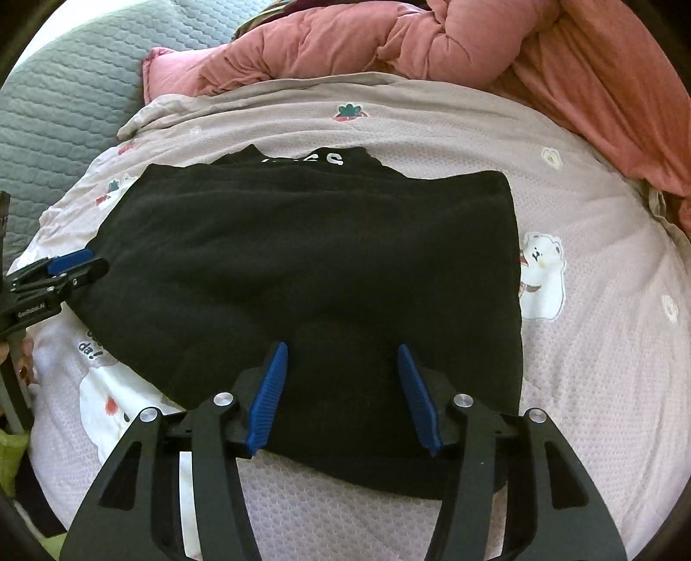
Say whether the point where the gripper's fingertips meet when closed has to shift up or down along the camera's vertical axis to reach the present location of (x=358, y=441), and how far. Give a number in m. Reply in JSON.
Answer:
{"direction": "down", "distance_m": 0.031}

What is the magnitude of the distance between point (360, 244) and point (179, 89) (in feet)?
2.449

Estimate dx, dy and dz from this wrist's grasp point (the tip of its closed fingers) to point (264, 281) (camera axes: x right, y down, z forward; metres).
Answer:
(-0.044, -0.038, 0.008)

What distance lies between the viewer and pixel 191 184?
0.233m

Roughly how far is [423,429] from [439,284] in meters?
0.078

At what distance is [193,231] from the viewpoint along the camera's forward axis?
0.550 feet

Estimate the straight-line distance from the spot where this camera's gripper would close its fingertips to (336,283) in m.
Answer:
0.037

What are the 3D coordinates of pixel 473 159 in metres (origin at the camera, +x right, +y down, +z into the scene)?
(0.134, -0.128, 0.229)

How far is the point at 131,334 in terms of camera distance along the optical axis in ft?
0.406

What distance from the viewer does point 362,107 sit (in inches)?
12.76

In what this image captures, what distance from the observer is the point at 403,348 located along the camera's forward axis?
109 millimetres

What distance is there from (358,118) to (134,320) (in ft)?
1.101

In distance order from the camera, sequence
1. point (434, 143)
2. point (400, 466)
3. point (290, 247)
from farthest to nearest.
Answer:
1. point (434, 143)
2. point (290, 247)
3. point (400, 466)

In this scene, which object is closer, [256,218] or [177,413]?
[177,413]

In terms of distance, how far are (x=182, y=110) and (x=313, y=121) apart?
0.435m

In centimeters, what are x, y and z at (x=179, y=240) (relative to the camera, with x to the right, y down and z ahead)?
(-11.9, -3.1, 16.4)

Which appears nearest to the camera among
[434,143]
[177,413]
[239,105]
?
[177,413]

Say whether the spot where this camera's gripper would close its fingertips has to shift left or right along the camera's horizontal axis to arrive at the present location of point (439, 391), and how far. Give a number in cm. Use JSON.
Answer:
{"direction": "right", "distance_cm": 3.1}

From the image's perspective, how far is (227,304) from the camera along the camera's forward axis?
5.25 inches

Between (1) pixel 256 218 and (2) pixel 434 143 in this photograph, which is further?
(2) pixel 434 143

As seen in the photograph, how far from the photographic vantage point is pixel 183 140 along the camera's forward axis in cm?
36.7

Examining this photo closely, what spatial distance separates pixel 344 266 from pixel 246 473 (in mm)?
118

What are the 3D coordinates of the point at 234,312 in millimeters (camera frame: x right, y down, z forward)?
(-57, 15, 131)

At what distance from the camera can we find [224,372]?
11.3 cm

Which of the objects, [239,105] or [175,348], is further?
[239,105]

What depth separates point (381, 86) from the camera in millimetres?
339

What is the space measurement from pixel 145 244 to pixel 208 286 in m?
0.091
